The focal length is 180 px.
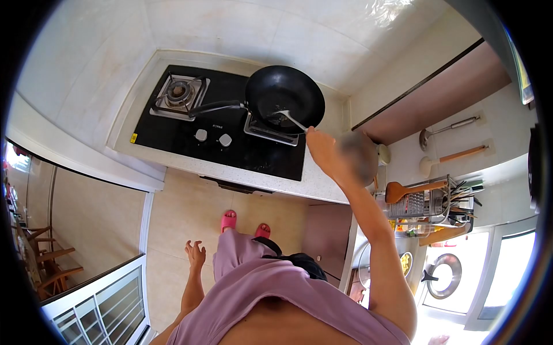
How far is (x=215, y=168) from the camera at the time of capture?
64.1 cm

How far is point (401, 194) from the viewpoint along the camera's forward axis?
595 mm

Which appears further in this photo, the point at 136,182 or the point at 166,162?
the point at 136,182

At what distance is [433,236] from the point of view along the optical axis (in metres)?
0.615

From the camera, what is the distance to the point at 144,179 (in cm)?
117.9

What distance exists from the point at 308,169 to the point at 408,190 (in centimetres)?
44.9

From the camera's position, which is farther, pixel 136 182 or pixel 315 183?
pixel 136 182

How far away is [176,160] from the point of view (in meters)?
0.609

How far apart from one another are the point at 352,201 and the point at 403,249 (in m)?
0.900

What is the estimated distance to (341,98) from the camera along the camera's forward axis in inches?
33.27

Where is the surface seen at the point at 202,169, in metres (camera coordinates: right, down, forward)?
(-0.264, 0.005, 0.630)

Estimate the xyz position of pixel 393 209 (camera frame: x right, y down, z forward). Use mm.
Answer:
(519, 176, 616)

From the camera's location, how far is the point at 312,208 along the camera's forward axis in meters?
1.386

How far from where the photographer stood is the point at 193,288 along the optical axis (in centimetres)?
38.5

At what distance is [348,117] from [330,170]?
56.2cm

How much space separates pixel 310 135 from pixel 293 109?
0.958 feet

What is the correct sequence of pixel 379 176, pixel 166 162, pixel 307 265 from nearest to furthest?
pixel 307 265
pixel 166 162
pixel 379 176

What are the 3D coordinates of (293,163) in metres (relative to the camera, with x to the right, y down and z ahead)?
(0.086, -0.021, 0.726)

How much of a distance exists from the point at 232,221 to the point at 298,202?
0.553 metres

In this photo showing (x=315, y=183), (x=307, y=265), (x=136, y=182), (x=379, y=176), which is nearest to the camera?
(x=307, y=265)

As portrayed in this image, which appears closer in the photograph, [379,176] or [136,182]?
[379,176]

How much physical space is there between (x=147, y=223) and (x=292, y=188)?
4.264 feet

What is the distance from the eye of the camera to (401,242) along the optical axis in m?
0.800
